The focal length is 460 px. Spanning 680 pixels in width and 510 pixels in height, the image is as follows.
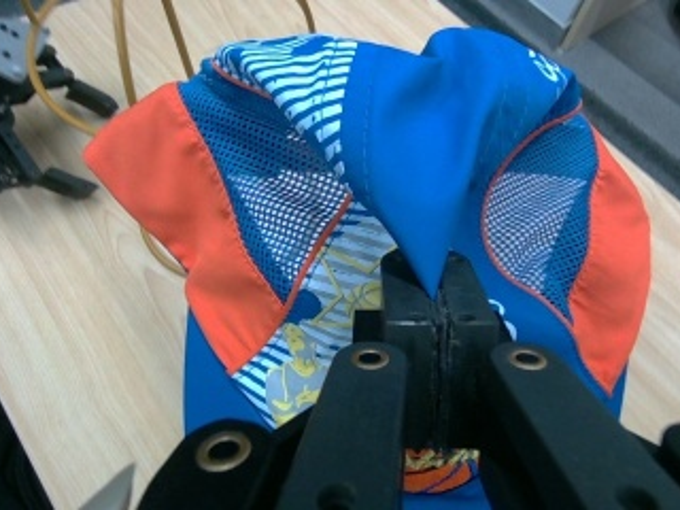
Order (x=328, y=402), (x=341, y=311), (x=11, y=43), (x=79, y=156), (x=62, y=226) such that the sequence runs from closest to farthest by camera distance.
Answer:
(x=328, y=402) → (x=341, y=311) → (x=11, y=43) → (x=62, y=226) → (x=79, y=156)

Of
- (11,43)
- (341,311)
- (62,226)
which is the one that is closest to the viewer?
(341,311)

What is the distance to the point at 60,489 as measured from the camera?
32.7 cm

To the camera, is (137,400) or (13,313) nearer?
(137,400)

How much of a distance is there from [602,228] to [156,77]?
0.489m

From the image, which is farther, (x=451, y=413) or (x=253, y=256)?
(x=253, y=256)

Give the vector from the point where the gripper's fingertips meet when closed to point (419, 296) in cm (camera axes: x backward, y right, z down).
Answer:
(2.1, -0.3, 0.2)

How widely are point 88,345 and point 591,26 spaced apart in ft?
5.503

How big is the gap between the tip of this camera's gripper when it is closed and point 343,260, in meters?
0.029

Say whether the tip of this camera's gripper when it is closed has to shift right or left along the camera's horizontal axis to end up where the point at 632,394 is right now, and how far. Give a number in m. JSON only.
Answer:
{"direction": "right", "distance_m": 0.226}

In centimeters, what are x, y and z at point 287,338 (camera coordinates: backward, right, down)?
(-13.9, -1.5, 2.5)

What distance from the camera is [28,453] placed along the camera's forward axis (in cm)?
33.6

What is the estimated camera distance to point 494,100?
0.108 meters

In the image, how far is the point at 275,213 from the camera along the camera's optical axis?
0.140 meters

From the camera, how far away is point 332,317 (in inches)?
5.29

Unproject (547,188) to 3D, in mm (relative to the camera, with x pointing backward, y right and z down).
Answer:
(-138, 64, -21)

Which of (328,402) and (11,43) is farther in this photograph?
(11,43)

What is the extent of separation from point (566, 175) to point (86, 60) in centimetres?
53.6

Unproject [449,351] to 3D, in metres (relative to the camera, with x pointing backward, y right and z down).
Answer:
(-0.079, 0.019, 0.017)

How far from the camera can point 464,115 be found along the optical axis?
0.360ft

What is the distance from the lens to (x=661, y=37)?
1.504 m

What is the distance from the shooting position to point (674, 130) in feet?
4.289

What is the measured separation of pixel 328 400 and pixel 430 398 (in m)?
0.027

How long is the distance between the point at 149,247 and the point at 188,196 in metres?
0.283

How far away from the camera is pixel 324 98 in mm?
105

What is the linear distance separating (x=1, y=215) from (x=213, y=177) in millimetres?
373

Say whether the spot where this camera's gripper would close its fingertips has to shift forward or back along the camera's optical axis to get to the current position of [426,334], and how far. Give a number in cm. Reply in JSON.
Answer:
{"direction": "back", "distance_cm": 3.1}
